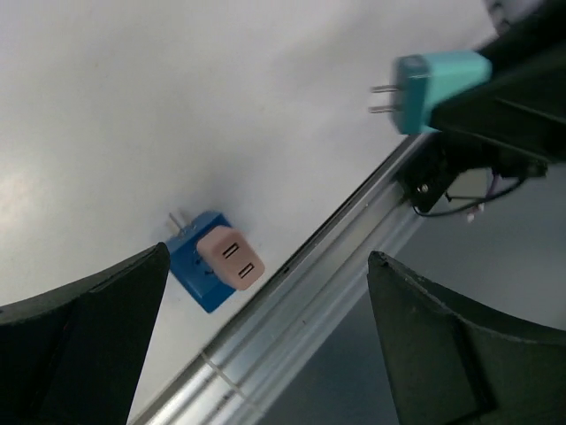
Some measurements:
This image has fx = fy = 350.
**Question:** Is the pinkish-brown USB adapter at [225, 248] less than 2 cm wide? (yes/no)
**Answer:** No.

**Question:** Which way must the teal plug at [429, 79] move to reach the pinkish-brown USB adapter at [225, 248], left or right?
**Answer:** Left.

**Question:** To land on the pinkish-brown USB adapter at [225, 248], should the teal plug at [429, 79] move up or down on screen?
**Answer:** Down.

